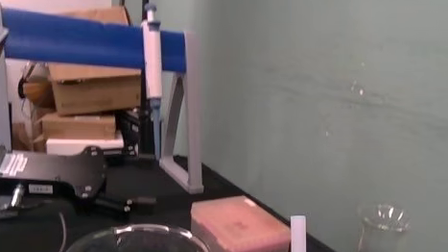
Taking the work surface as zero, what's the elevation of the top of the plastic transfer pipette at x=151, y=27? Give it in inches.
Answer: 10.9
